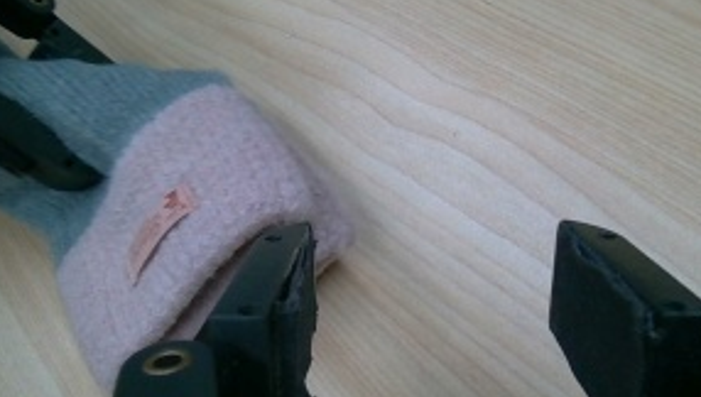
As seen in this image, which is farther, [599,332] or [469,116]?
[469,116]

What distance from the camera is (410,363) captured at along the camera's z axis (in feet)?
0.511

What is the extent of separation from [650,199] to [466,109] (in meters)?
0.071

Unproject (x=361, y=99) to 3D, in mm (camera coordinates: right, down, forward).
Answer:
(5, -39, 212)

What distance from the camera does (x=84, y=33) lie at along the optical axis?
0.269 m

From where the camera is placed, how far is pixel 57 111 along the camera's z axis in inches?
6.92

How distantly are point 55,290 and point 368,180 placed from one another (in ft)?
0.390

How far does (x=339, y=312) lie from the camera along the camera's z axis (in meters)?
0.169

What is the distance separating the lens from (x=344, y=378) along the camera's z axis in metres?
0.158

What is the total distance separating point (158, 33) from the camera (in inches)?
10.14

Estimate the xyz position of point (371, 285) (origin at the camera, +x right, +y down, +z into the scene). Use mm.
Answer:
(7, 28, 171)

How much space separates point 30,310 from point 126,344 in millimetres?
80

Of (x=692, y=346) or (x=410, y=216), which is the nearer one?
(x=692, y=346)

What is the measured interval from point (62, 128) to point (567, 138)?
167mm

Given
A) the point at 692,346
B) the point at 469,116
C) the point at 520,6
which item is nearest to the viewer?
the point at 692,346

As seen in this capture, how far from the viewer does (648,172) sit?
0.561ft

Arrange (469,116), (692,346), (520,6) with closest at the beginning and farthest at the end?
1. (692,346)
2. (469,116)
3. (520,6)

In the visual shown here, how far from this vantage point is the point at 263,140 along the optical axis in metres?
0.163

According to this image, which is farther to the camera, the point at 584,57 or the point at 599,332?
the point at 584,57

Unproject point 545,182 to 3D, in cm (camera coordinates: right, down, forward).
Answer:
(6.6, -0.5, 17.7)

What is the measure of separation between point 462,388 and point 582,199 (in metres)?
0.074

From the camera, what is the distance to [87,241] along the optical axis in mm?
170
